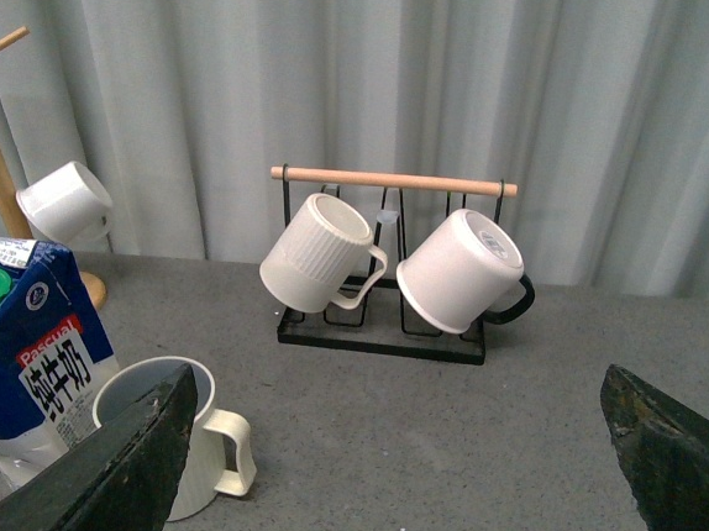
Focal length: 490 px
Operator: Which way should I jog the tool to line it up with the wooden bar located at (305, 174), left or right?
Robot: Left.
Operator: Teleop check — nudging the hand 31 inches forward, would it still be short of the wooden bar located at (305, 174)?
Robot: No.
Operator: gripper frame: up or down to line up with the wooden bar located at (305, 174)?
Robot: Down.
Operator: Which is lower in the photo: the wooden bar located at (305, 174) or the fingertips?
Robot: The fingertips.
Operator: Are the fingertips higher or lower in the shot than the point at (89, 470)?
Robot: Higher.
